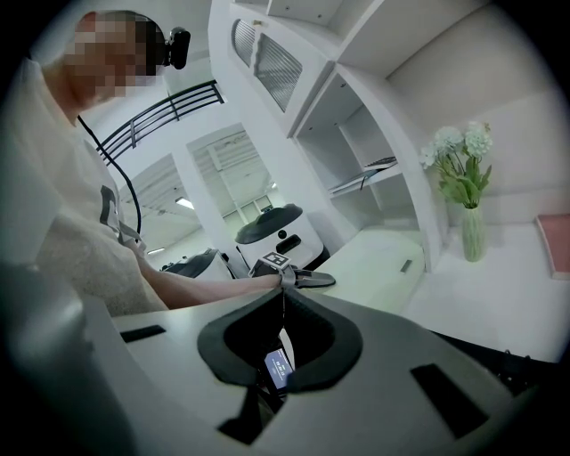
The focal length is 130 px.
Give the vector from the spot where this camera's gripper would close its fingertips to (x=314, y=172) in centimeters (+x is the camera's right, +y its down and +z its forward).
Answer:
(11.0, -23.1, 32.8)

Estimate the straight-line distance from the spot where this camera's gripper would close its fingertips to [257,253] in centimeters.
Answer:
72.2

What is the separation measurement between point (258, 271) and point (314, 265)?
25.17 inches

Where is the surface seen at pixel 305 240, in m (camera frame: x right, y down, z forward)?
(0.132, 0.104, 0.850)

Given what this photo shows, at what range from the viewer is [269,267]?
307mm

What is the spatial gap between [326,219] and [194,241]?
14.528 ft

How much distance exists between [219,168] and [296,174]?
2.25m

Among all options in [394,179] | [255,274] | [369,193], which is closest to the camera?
[255,274]

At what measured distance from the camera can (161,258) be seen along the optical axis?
357.0cm

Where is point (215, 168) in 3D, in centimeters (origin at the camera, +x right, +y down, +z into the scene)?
(-150.6, -121.6, 262.1)

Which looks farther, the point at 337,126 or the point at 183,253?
the point at 183,253

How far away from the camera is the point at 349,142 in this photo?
0.47 metres

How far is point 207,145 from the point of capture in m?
1.62

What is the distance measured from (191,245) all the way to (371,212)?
191.27 inches

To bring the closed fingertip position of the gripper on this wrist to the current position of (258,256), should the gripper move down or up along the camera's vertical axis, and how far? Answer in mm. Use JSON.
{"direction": "down", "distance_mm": 145}

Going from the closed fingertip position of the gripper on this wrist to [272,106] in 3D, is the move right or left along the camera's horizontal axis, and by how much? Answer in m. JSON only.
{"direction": "left", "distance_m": 0.034}

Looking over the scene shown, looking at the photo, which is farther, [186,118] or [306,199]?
[186,118]

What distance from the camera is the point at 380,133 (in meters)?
0.35

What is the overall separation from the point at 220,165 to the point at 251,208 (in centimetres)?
171.6

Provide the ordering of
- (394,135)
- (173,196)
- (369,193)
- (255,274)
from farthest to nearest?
(173,196), (369,193), (255,274), (394,135)

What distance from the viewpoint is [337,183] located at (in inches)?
17.87

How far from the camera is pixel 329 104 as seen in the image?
0.29m

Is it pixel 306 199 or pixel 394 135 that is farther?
pixel 306 199

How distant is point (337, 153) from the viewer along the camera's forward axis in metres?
0.46

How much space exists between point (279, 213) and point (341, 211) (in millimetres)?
452

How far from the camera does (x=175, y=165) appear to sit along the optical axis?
132.1 cm

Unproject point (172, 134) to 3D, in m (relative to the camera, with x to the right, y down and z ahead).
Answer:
(-1.511, -1.224, 1.294)
